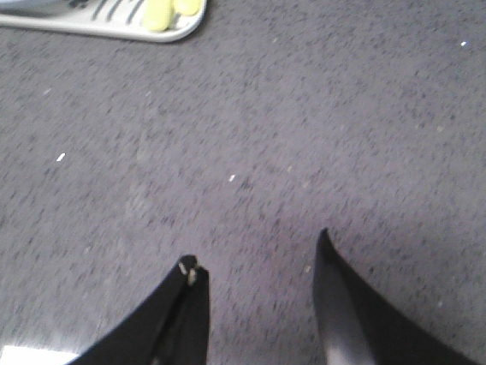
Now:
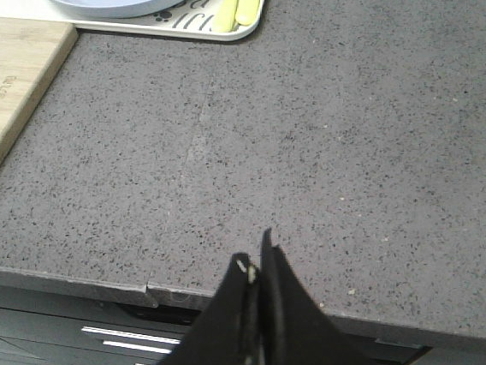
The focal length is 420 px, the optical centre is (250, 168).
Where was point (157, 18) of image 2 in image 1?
[71, 2]
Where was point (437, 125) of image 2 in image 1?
[416, 164]
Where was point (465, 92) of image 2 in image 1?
[450, 116]
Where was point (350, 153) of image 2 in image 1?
[317, 206]
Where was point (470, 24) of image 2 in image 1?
[461, 14]
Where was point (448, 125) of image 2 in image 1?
[428, 164]
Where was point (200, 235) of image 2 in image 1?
hidden
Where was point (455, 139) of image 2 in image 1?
[434, 183]
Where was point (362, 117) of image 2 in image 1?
[332, 155]
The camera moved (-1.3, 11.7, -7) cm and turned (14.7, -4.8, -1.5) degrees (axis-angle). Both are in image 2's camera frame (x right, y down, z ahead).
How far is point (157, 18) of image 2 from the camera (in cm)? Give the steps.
In image 1: (71, 2)
Lens distortion: small
Without the rotation = (71, 2) rotated by (-14.7, 4.8, 1.5) degrees = (124, 117)
Disparity in y = 117 - 18 = 99 px
Pixels from centre = 117 - 168 = -51 px
Depth = (focal length · move down - pixels from centre · move ahead) / disparity = (420 · 11.7 - (-51) · (-7)) / 99 = (4914 - 357) / 99 = 4557 / 99 = 46.0 cm
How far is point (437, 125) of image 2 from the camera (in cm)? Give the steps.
In image 1: (416, 164)
Lens distortion: small
Without the rotation = (416, 164) rotated by (-14.7, 4.8, 1.5) degrees = (463, 281)
Disparity in y = 281 - 125 = 156 px
Pixels from centre = 281 - 168 = 113 px
Depth = (focal length · move down - pixels from centre · move ahead) / disparity = (420 · 11.7 - 113 · (-7)) / 156 = (4914 - (-791)) / 156 = 5705 / 156 = 36.6 cm
